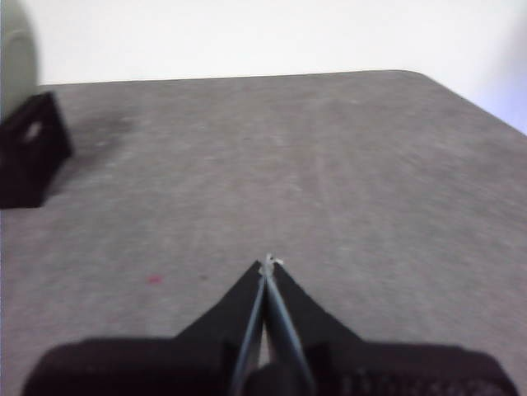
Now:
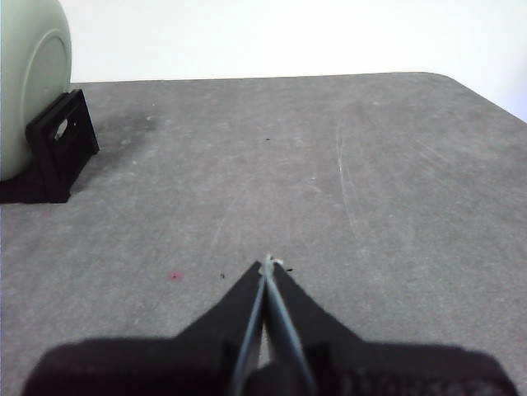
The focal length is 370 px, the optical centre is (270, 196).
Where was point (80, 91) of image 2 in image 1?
[50, 93]
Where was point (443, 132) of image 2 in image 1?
[419, 129]
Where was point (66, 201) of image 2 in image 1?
[40, 206]
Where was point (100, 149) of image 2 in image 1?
[74, 152]
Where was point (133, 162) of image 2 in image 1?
[109, 165]
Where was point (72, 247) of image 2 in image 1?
[47, 254]
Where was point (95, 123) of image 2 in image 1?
[68, 125]
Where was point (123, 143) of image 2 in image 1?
[98, 145]
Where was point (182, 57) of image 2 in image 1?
[158, 56]
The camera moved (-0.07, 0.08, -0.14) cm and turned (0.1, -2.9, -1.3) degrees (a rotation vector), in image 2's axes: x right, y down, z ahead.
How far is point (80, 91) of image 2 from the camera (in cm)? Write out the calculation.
Match in image 1: (50, 93)
Lens distortion: small
Without the rotation = (50, 93) rotated by (-0.1, 2.9, 1.3) degrees = (77, 92)
Disparity in x = 77 - 80 = -3 px, too small to triangulate
Depth: about 42.6 cm
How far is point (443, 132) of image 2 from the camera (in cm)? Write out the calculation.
Match in image 1: (419, 129)
Lens distortion: small
Without the rotation = (419, 129) rotated by (-0.1, 2.9, 1.3) degrees = (443, 132)
Disparity in x = 443 - 443 = 0 px, too small to triangulate
Depth: about 50.8 cm
